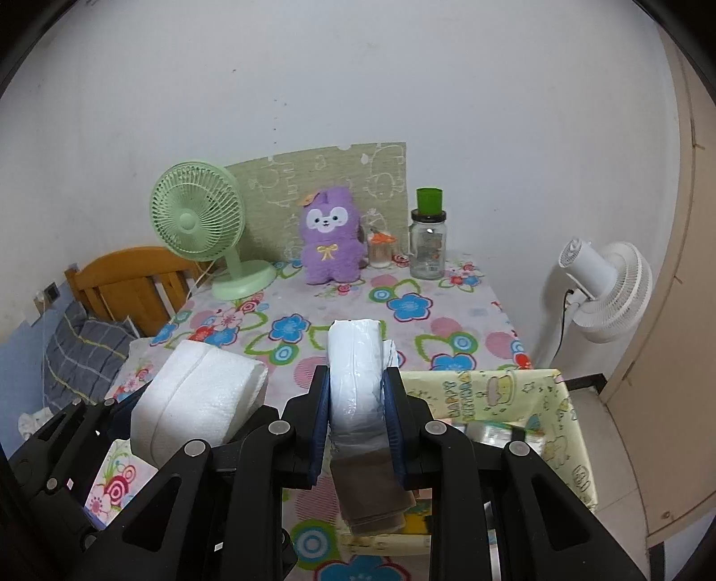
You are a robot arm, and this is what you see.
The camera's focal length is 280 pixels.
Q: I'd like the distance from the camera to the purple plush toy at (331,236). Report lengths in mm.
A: 566
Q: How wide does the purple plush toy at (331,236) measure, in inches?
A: 5.0
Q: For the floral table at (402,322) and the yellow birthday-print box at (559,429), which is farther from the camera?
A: floral table
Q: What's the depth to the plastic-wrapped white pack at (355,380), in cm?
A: 11.1
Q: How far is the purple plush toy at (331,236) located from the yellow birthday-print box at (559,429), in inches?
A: 20.5
